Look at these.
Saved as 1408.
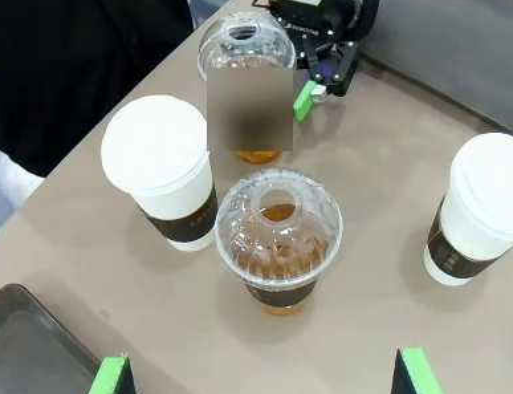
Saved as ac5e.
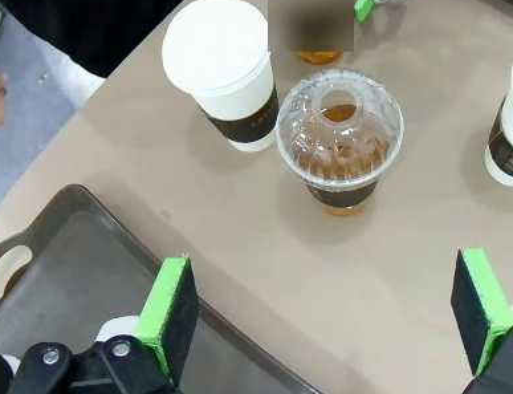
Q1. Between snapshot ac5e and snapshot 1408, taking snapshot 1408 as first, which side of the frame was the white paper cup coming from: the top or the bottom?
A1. the bottom

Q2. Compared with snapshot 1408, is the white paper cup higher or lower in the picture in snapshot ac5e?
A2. higher

